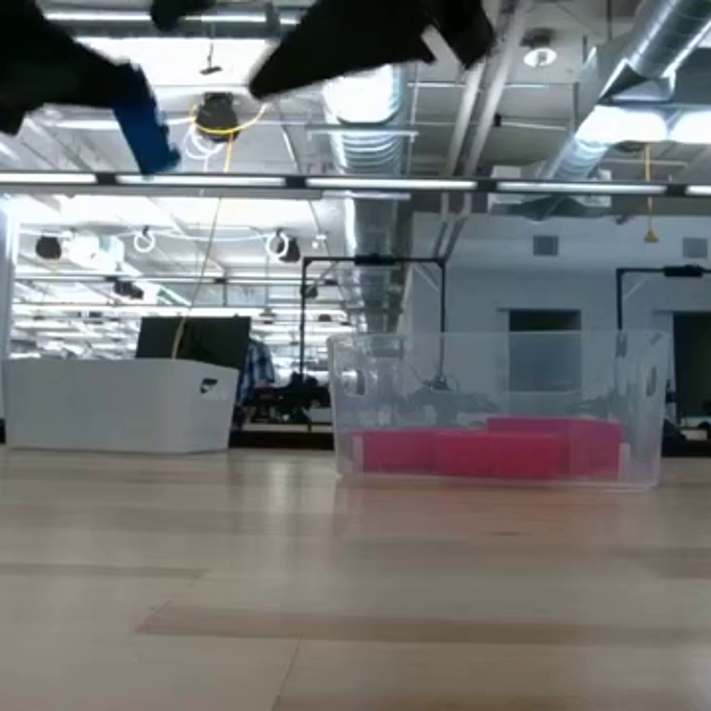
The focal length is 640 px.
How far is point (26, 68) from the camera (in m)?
0.329
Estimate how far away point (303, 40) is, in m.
0.272
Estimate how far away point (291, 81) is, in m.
0.277
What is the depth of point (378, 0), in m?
0.264
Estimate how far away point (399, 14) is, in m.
0.261
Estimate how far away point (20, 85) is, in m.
0.332
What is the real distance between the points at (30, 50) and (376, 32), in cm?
19.3
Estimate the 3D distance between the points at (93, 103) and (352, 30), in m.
0.191
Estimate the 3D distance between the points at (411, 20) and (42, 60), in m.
0.203
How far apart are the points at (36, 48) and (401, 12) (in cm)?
20.1
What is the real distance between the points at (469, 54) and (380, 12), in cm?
4.8
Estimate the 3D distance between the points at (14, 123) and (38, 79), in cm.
10.7
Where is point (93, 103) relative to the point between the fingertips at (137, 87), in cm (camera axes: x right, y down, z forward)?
-2.7, 0.7, 0.5
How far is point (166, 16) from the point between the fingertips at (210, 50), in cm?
3.4
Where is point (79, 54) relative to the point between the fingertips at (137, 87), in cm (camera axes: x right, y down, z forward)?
-1.9, -0.5, -3.1
